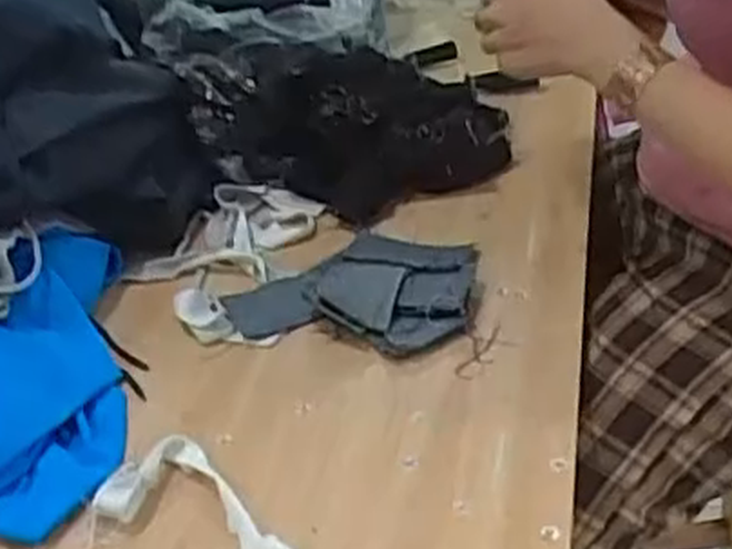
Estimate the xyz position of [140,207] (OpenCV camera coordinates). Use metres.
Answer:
(-0.214, -0.064, 0.974)

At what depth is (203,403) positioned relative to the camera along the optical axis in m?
0.793

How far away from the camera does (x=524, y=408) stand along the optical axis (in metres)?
0.751

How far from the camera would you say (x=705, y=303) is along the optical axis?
30.59 inches

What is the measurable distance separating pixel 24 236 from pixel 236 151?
0.833 feet

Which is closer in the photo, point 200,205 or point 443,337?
point 443,337

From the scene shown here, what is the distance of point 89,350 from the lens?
81.0 cm

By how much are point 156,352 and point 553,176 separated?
42.3 cm

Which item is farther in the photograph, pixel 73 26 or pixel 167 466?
pixel 73 26

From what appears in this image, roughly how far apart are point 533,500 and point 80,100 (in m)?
0.534

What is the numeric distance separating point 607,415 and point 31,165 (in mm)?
514

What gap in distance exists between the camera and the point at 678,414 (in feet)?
2.434

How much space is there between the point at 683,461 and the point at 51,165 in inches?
22.26

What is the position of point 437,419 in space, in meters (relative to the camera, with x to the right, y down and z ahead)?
(0.052, 0.105, 0.740)

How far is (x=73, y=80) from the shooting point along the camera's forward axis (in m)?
0.904

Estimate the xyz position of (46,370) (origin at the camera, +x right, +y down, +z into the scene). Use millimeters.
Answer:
(-243, 73, 775)

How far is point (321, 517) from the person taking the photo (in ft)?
2.193

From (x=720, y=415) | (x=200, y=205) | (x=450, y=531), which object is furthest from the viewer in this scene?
(x=200, y=205)

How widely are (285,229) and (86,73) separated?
228 mm

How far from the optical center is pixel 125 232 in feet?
3.251

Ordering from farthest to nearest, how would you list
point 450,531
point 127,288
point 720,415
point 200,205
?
point 200,205
point 127,288
point 720,415
point 450,531

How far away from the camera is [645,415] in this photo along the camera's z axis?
74.5cm

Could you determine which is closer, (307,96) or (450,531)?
(450,531)
